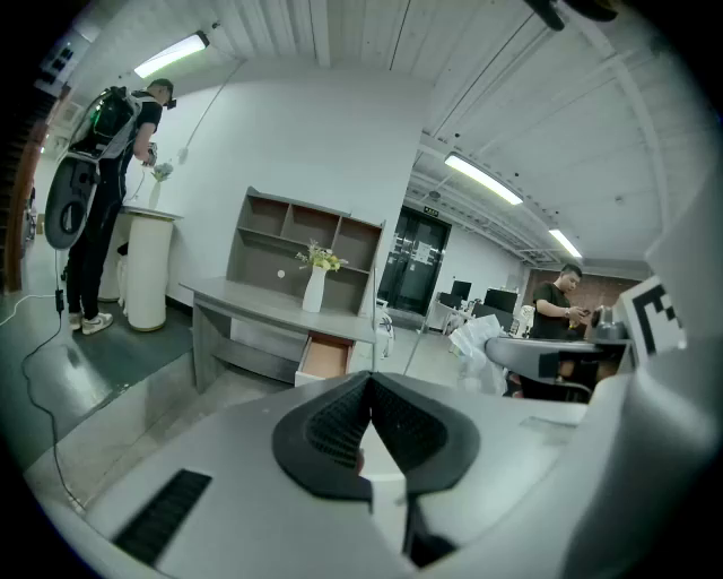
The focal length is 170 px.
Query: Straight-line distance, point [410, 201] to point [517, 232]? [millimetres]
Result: About 2538 mm.
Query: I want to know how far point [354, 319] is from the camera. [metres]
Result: Close to 0.950 m.
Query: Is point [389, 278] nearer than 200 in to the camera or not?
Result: yep
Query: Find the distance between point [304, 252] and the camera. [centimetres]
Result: Its depth is about 106.0 cm.
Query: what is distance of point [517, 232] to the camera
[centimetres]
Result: Somewhere near 291.7 cm.
